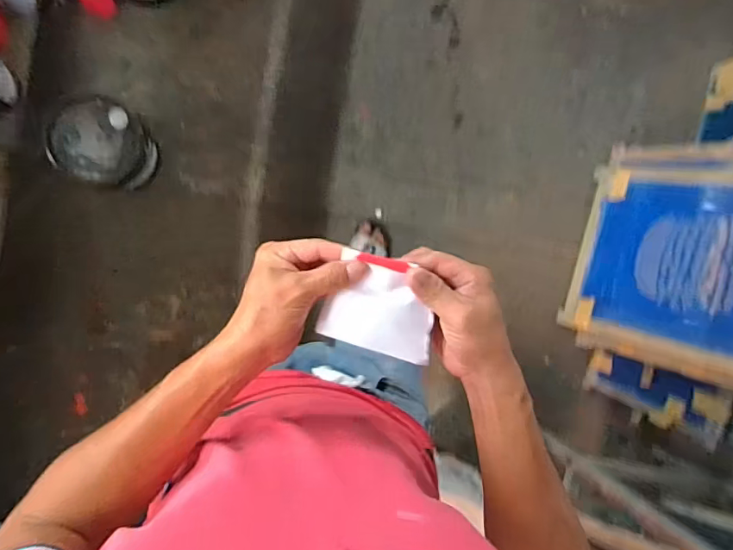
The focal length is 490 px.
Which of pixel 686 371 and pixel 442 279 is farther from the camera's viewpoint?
pixel 686 371

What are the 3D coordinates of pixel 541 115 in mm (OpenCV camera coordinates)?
(509, -466, 1433)

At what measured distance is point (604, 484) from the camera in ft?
3.705

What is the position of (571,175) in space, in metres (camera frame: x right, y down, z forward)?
(0.602, -0.293, 1.447)

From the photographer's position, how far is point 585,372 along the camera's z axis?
145.4cm

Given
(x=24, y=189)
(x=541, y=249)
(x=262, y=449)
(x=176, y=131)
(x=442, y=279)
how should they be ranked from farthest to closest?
(x=541, y=249) > (x=176, y=131) > (x=24, y=189) > (x=442, y=279) > (x=262, y=449)

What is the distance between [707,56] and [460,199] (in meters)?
0.860

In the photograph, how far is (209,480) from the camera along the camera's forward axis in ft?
1.140

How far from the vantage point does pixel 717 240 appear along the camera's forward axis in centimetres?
117.7

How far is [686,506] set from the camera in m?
1.267

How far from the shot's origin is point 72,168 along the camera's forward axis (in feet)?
3.597

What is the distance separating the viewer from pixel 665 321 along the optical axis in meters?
1.258

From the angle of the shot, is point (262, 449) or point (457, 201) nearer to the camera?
point (262, 449)

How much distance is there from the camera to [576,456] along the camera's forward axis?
50.35 inches

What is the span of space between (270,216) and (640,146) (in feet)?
3.583

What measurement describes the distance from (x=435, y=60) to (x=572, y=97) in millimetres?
417

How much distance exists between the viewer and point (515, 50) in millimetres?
1405

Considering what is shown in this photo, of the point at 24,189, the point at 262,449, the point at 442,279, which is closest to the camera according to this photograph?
the point at 262,449

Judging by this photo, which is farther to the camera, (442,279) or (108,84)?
(108,84)

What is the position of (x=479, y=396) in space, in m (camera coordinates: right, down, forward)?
(0.104, 0.111, 0.453)

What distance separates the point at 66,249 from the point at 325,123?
0.751 m

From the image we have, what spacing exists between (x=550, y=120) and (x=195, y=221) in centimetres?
105.6

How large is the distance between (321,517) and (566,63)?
4.824ft
